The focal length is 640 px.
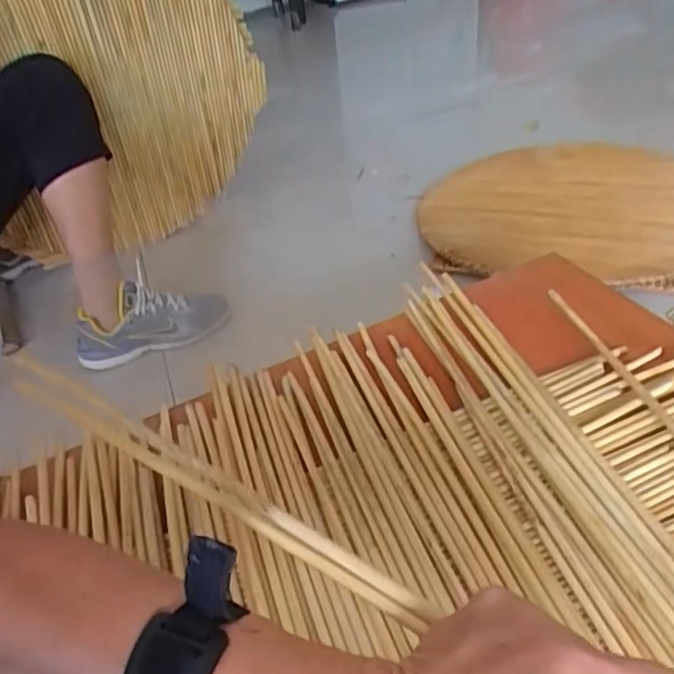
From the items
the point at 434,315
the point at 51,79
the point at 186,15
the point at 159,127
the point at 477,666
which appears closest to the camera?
the point at 477,666

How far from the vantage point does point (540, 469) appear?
0.48 m

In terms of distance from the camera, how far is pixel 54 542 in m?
0.31

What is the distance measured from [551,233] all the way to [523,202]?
0.14 m

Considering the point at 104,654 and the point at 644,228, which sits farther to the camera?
the point at 644,228

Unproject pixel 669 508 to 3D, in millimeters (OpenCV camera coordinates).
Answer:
(236, 122, 435)

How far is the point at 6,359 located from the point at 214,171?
0.55 meters

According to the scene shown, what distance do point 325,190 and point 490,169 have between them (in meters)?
0.48

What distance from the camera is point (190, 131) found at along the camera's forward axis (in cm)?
128.5

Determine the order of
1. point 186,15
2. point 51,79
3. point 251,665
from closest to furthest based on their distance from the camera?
1. point 251,665
2. point 51,79
3. point 186,15

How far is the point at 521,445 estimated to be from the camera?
51.0 cm

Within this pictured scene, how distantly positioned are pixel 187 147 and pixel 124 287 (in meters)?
0.40

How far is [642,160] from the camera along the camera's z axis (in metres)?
1.39

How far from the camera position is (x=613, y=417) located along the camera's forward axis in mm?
509

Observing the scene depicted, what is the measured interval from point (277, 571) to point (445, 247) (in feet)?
2.82

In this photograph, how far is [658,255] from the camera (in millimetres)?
1089

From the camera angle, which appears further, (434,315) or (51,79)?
(51,79)

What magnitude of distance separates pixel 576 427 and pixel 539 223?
0.79 m

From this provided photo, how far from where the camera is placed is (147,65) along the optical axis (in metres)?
1.15

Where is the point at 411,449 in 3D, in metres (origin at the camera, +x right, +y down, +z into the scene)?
(0.062, 0.094, 0.523)

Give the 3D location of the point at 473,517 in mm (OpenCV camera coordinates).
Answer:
(101, 134, 461)

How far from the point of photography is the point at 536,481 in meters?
0.46

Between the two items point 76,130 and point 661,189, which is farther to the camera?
point 661,189
